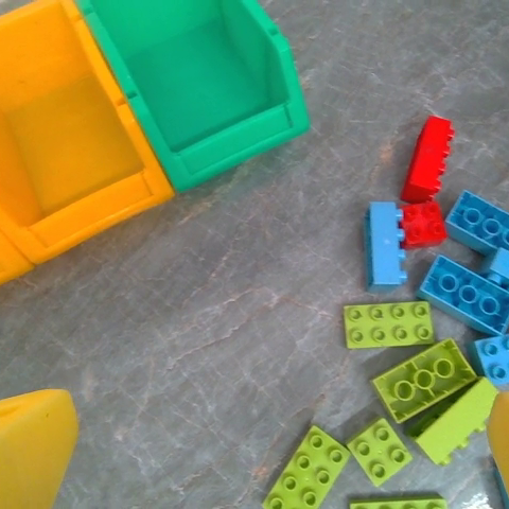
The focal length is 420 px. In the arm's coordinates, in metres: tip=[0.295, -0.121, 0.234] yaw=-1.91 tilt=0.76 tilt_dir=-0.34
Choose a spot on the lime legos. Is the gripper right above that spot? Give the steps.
Lime legos: at (387, 323)
Where the gripper would land: (287, 394)
Error right in the image ≈ 0.075 m
Error up in the image ≈ 0.050 m
Image right, in the arm's axes = (cos(yaw), sin(yaw)) = (cos(-1.91), sin(-1.91)) = (-0.333, -0.943)
Image up, in the arm's axes = (-sin(yaw), cos(yaw)) = (0.943, -0.333)
Move = error right × image right + error up × image up = 0.075 × (-0.333, -0.943) + 0.050 × (0.943, -0.333) = (0.022, -0.087) m
Goal = tip + move = (0.295, -0.121) + (0.022, -0.087) = (0.317, -0.208) m
Distance to move = √(0.022² + (-0.087)²) = 0.090 m
Lined up (within 0.02 m)? 0.090 ≥ 0.02, so no
